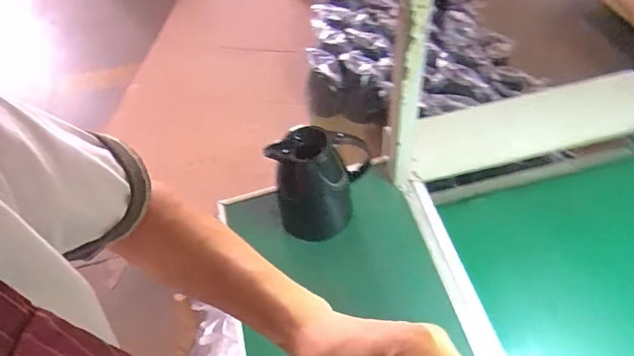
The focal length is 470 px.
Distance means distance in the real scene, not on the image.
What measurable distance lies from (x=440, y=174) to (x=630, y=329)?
378mm

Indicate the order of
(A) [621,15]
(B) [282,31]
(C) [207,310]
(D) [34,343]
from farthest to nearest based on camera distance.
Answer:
(A) [621,15], (B) [282,31], (C) [207,310], (D) [34,343]

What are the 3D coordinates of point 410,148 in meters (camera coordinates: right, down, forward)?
(0.175, -0.056, 0.876)

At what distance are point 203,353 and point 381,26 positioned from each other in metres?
1.068

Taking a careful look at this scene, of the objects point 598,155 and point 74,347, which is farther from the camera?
point 598,155

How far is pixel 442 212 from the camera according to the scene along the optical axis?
859 millimetres

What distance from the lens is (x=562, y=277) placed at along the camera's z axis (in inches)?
30.75

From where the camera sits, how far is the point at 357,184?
2.576ft

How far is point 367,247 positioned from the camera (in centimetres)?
81.0

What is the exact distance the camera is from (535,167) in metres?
0.977

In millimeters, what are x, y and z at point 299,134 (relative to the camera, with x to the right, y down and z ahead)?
(-27, -68, 723)

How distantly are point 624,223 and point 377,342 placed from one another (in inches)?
26.69

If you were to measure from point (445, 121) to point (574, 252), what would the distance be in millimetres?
323

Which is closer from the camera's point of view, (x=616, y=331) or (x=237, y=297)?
(x=237, y=297)

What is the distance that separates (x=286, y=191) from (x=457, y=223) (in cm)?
31.7

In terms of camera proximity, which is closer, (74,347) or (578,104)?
(74,347)

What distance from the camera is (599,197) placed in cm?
78.7

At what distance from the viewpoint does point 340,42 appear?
146.8 cm

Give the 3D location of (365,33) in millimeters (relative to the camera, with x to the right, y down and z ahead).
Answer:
(152, -448, 1455)

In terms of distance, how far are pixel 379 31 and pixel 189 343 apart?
3.453 ft

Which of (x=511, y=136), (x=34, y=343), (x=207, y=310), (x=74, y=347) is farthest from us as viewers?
(x=207, y=310)

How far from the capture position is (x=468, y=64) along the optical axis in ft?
4.361

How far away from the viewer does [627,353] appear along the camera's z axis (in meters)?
0.705
